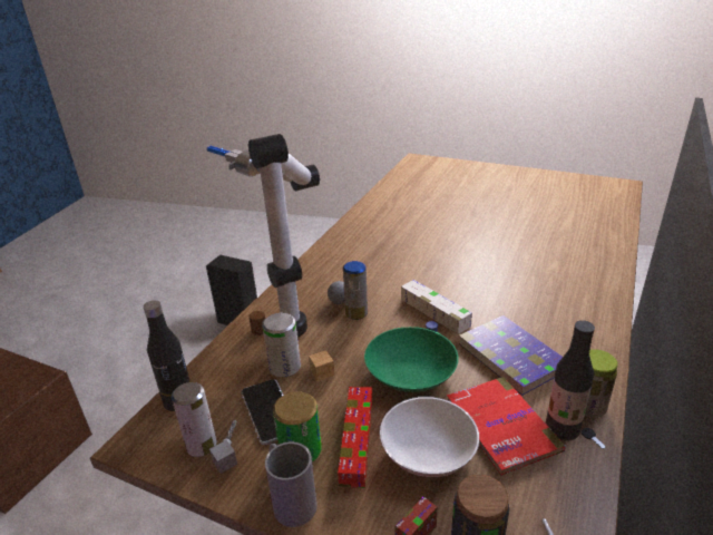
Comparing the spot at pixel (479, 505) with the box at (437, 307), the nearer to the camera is the spot at pixel (479, 505).
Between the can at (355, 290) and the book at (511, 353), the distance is 0.36 m.
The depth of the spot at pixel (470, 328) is 1.26 m.
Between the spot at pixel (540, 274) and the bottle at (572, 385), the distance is 0.57 m.
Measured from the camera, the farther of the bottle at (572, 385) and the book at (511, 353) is the book.
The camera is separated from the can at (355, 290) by 1.26 m.
